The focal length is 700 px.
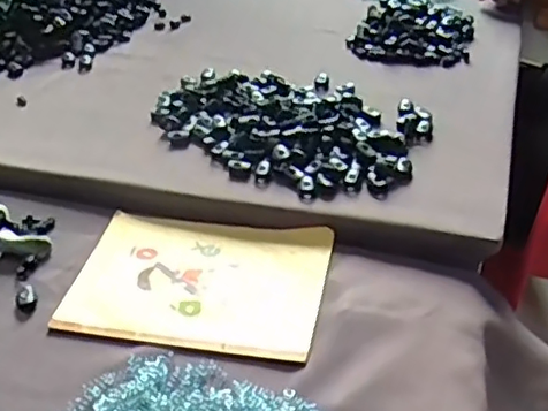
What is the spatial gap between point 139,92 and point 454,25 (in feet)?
1.372

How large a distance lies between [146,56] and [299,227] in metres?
0.411

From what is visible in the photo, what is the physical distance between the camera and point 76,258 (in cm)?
63.2

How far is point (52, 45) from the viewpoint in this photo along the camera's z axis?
931mm

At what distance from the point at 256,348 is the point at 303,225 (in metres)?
0.138

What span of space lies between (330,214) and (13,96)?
45.0 cm

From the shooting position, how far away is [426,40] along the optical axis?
87.5 cm

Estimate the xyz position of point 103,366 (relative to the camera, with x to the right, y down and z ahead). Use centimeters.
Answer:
(-12.9, 12.2, 52.9)

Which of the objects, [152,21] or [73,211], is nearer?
[73,211]

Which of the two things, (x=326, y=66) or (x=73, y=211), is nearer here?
(x=73, y=211)

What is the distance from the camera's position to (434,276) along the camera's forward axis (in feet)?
1.922

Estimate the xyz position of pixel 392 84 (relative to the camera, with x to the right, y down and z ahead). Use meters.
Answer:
(0.138, -0.141, 0.812)

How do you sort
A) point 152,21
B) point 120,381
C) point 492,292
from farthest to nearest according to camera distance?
point 152,21 > point 492,292 > point 120,381

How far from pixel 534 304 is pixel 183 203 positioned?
29.55 inches

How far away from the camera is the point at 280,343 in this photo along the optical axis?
0.533 meters

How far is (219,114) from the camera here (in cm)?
74.1

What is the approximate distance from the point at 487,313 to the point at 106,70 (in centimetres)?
56.8

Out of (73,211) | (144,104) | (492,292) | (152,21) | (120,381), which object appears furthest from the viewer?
(152,21)

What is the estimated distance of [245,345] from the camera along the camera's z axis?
534 millimetres

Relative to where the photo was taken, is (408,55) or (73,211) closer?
(73,211)

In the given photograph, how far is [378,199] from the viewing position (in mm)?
637

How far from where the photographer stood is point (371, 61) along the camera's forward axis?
869 mm

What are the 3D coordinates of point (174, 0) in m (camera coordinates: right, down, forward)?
(-0.150, -0.308, 1.049)
